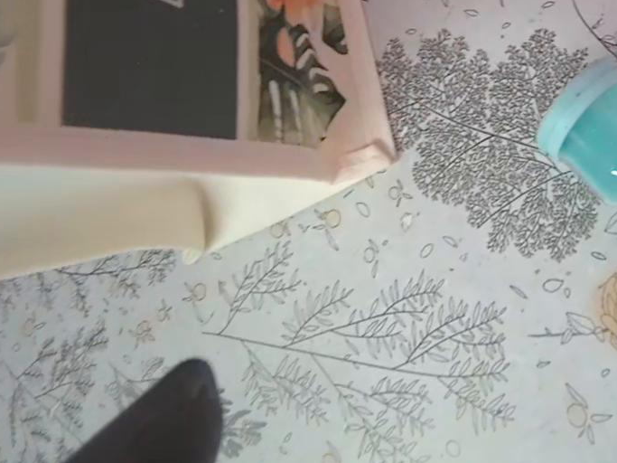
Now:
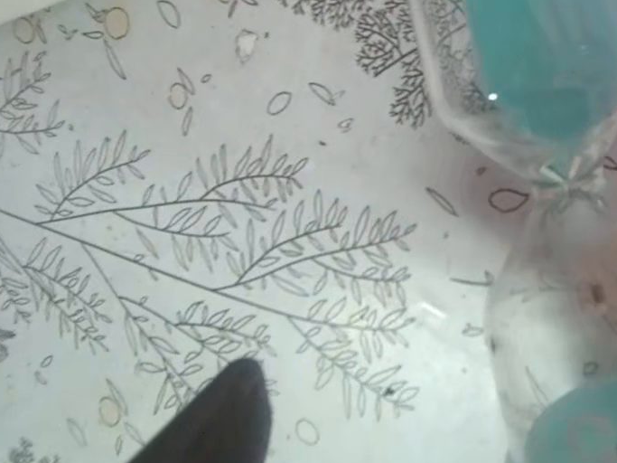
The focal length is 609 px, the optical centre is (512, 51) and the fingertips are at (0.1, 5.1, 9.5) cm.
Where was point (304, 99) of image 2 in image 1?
[440, 246]
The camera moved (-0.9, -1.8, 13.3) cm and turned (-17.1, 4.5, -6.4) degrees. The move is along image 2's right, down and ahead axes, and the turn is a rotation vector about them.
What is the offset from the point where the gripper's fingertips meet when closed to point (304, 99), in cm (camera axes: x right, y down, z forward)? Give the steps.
In image 1: (440, 246)
Lens distortion: small
With the camera's turn undone = (440, 246) rotated by (17.1, -4.5, 6.4) degrees = (384, 48)
Disparity in x = 384 - 304 = 80 px
Pixels from centre = 384 - 512 = -128 px
Depth = (focal length * move right - pixels from centre * move ahead) / disparity = (609 * (-0.9) - (-128) * 13.3) / 80 = (-548.1 - (-1702.4)) / 80 = 1154.3 / 80 = 14.4 cm
Right of the camera = (x - centre x) * depth / focal length = (304 - 512) * 14.4 / 609 = -4.9 cm
Down from the camera = (y - centre y) * depth / focal length = (99 - 51) * 14.4 / 609 = 1.1 cm
From the fingertips = (right, down, depth) - fingertips = (-4.9, 1.1, 14.4) - (0.1, 5.1, 9.5) = (-5.0, -4.0, 4.9) cm
Between the fingers? no
